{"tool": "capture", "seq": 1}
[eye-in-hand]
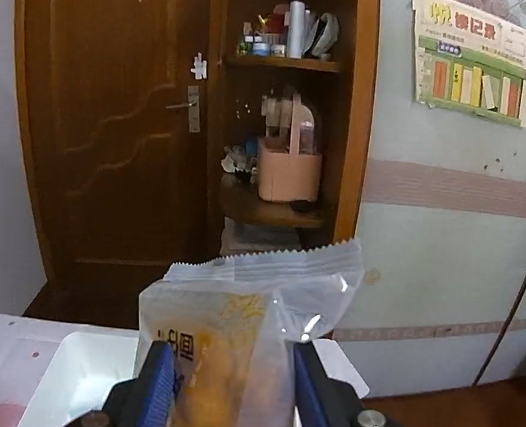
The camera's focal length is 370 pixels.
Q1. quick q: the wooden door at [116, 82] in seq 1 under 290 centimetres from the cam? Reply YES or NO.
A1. YES.

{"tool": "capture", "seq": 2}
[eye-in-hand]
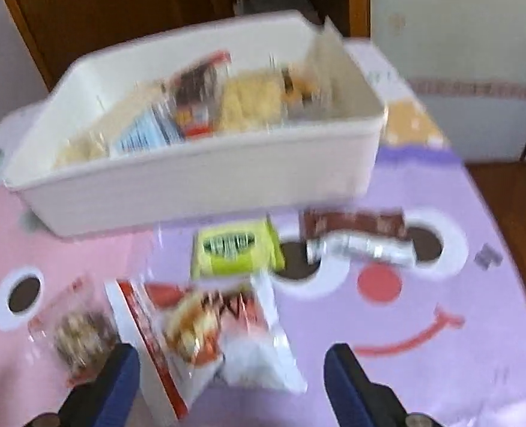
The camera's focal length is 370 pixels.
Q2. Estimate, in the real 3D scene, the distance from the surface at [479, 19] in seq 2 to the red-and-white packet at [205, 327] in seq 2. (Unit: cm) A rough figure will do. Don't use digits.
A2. One hundred twelve centimetres.

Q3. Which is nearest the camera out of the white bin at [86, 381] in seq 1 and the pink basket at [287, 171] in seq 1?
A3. The white bin.

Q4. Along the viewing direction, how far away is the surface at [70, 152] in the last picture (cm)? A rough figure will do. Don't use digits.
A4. Thirty-four centimetres.

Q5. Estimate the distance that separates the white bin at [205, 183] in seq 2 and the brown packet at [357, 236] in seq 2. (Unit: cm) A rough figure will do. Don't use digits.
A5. Twelve centimetres.

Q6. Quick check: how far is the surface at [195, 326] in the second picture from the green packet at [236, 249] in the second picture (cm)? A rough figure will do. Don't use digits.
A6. Nine centimetres.

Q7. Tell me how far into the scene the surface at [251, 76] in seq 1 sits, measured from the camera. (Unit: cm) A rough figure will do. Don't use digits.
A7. One hundred thirty-six centimetres.

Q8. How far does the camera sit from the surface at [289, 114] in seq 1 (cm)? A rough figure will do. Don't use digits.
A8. Ninety-nine centimetres.

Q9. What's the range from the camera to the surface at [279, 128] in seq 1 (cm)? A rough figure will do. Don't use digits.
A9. One hundred centimetres.

